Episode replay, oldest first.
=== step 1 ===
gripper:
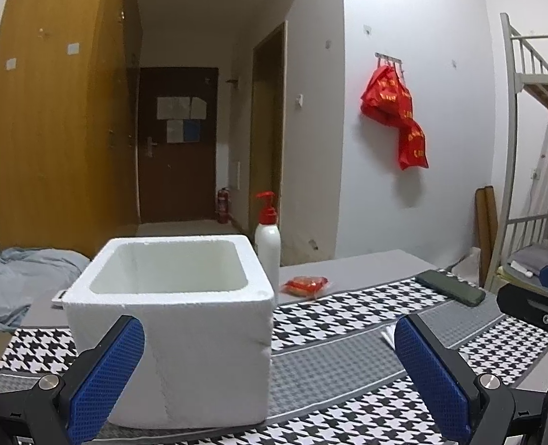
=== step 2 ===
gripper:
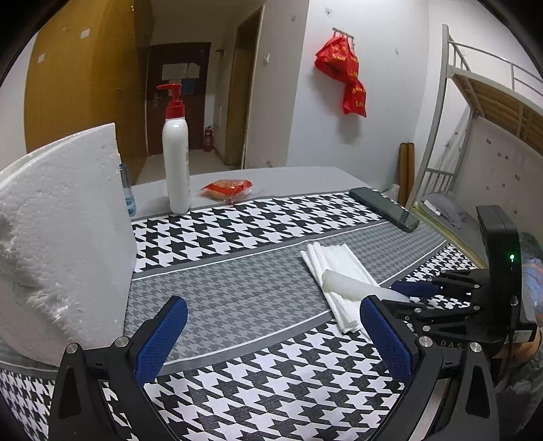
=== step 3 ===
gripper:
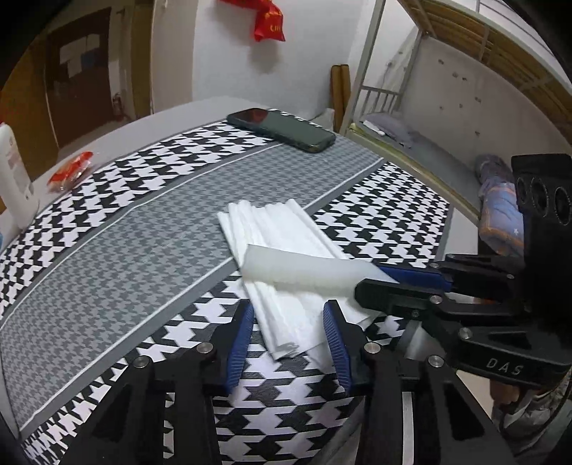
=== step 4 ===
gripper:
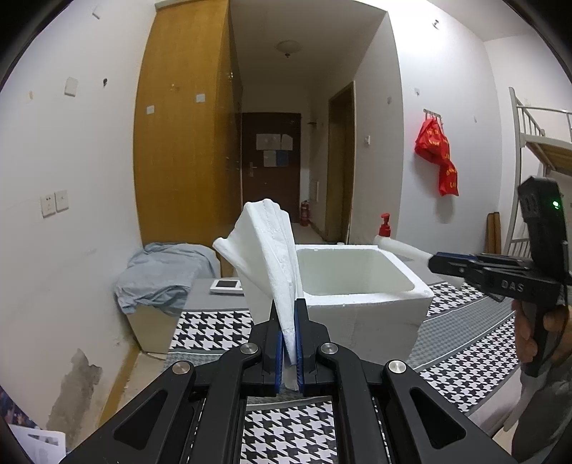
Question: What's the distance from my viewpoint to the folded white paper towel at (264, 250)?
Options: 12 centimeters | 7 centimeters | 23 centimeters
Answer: 12 centimeters

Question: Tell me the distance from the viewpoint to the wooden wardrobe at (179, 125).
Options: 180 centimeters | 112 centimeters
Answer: 112 centimeters

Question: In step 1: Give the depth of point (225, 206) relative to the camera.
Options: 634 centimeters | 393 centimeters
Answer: 393 centimeters

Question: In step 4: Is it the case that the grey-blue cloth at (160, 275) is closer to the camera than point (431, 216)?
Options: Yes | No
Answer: Yes

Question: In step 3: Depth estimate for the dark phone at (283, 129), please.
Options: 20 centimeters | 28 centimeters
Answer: 28 centimeters

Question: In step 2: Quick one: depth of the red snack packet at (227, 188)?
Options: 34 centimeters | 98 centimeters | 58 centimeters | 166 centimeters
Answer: 34 centimeters

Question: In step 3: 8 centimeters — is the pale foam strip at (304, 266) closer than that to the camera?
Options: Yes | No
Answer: No

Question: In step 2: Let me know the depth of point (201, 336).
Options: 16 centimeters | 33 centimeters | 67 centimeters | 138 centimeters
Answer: 16 centimeters

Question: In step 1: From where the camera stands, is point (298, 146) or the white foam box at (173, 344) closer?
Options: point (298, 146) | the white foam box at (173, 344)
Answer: the white foam box at (173, 344)

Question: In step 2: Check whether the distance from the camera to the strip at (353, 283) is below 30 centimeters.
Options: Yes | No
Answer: Yes

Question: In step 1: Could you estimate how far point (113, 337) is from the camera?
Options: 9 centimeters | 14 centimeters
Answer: 9 centimeters

